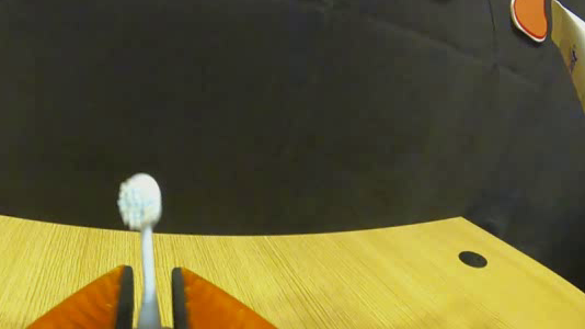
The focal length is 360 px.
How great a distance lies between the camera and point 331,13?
1.084 ft

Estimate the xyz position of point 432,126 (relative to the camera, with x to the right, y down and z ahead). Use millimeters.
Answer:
(201, -49, 465)

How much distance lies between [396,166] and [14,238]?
47.4 centimetres

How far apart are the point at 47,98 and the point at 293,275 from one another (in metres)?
0.333

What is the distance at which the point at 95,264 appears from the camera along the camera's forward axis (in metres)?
0.300

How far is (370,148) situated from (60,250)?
376mm

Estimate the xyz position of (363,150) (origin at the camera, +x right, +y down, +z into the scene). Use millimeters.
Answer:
(88, -16, 428)

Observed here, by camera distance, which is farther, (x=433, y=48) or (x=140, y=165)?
(x=433, y=48)

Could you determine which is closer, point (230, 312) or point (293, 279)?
point (230, 312)

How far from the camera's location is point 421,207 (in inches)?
21.78

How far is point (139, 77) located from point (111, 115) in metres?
0.051

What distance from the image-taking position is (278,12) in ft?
1.003

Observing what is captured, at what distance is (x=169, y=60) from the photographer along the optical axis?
28.9 centimetres

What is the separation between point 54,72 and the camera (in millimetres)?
252

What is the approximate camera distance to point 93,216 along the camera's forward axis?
34.2 cm

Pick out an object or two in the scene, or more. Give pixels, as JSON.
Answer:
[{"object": "white toothbrush", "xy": [145, 262]}]

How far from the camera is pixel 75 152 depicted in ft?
0.975

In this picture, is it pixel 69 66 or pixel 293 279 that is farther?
pixel 293 279
